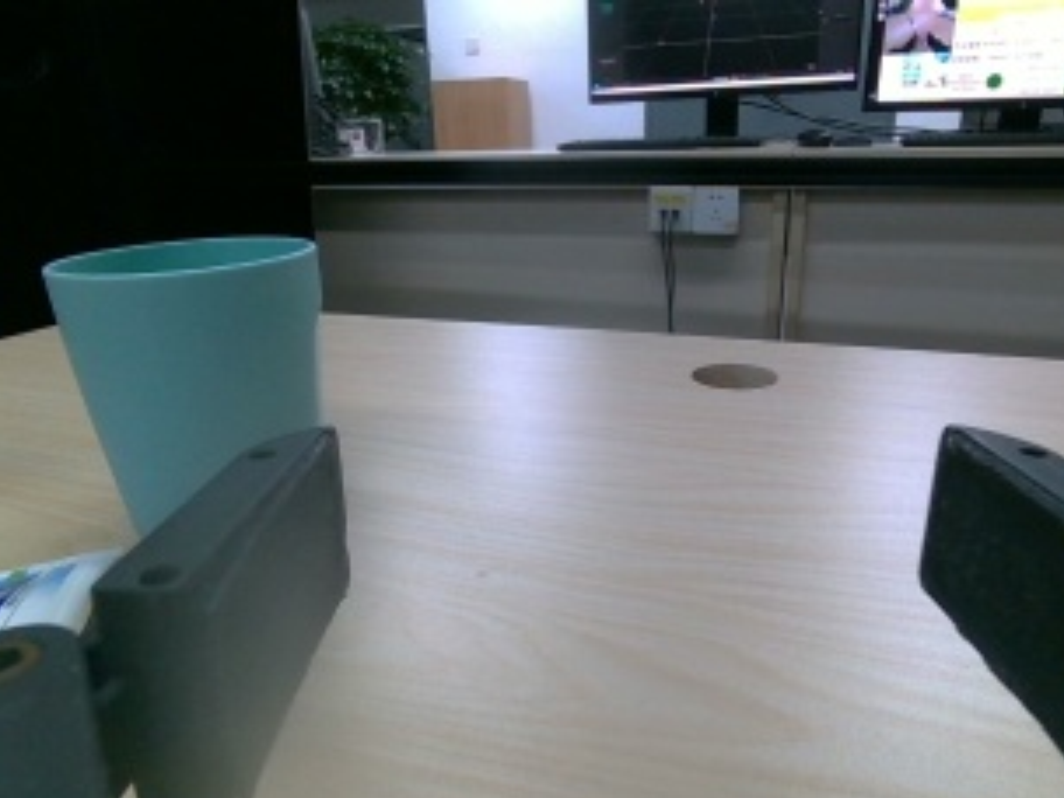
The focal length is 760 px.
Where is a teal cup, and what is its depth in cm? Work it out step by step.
Location: (187, 316)
Endpoints: (84, 403), (316, 325)
Size in the image = √((316 - 84)² + (403 - 325)²) = 245 px
True size ≈ 7.7 cm
Depth = focal length · true size / size in the image = 760 · 7.7 / 245 = 23.9 cm
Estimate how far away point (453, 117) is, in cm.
303.8
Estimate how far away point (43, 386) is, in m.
0.464
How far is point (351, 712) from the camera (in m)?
0.192
